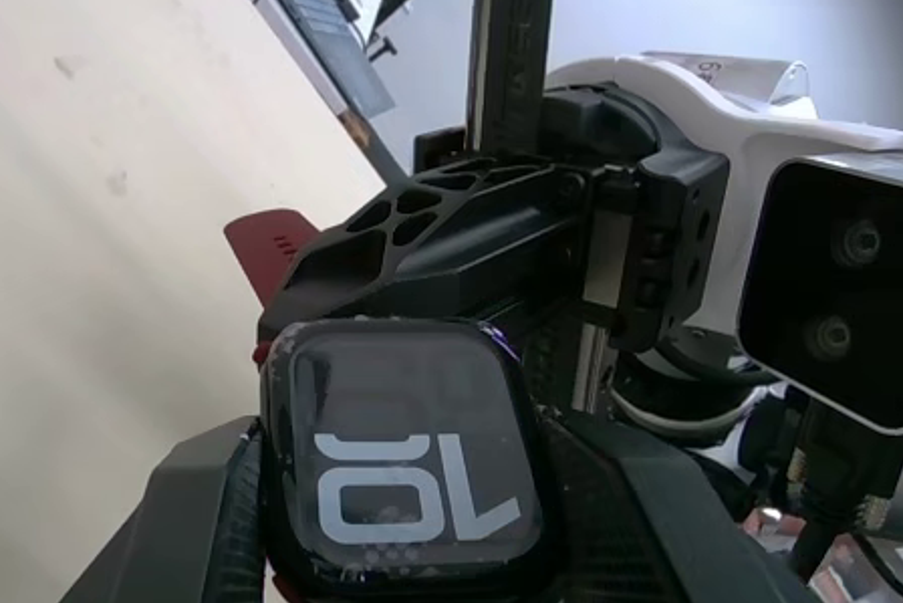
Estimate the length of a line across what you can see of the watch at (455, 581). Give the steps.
Physical size ≈ 3.0 cm
Edge pixels: (277, 581), (555, 581)
Size in the image = 555 - 277 = 278 px
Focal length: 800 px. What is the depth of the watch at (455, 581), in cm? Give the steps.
Depth = focal length × physical size / size in the image = 800 × 3.0 / 278 = 8.6 cm
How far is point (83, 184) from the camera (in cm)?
26.7
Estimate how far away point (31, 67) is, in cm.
28.2
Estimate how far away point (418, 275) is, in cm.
11.1
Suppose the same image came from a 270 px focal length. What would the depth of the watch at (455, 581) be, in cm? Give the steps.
Depth = focal length × physical size / size in the image = 270 × 3.0 / 278 = 2.9 cm
